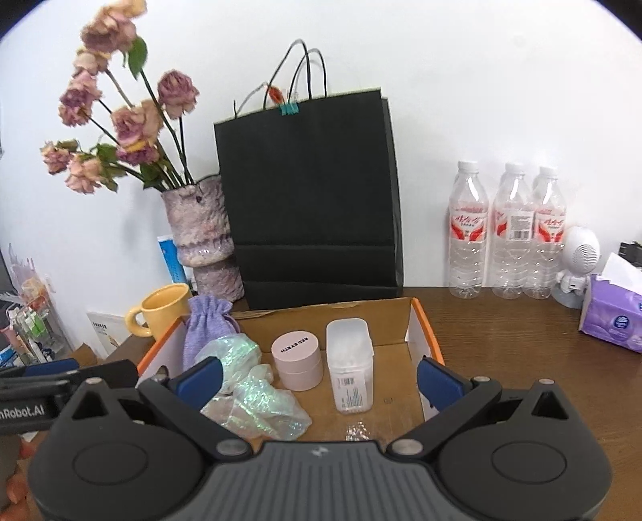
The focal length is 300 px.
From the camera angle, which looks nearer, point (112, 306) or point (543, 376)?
point (543, 376)

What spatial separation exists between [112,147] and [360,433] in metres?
0.617

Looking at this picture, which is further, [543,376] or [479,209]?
[479,209]

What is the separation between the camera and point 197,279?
544 millimetres

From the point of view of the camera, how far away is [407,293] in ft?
1.704

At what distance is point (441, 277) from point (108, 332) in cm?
121.5

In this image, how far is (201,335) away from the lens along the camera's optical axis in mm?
355

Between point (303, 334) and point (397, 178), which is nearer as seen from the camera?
point (303, 334)

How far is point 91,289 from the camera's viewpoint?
91.3 centimetres

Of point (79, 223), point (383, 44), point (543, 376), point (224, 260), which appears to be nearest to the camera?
point (543, 376)

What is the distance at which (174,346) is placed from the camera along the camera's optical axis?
371 mm

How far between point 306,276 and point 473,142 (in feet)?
1.128

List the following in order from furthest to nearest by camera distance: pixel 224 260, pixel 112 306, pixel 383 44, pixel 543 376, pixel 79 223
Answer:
pixel 112 306
pixel 79 223
pixel 224 260
pixel 383 44
pixel 543 376

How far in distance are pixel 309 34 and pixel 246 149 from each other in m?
0.246

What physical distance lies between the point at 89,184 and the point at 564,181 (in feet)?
2.576

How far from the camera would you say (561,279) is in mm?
402

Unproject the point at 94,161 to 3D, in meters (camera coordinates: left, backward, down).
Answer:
(0.370, -0.349, -0.209)

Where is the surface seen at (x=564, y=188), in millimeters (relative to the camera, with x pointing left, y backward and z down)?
(-414, -358, -173)

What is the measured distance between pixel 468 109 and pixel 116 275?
1028mm

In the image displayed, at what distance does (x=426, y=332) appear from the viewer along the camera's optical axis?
0.298 metres

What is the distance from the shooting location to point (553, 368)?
0.940 ft

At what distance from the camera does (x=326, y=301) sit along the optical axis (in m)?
0.453

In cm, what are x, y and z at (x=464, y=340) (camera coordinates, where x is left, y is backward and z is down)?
(-19.9, -37.8, 7.1)
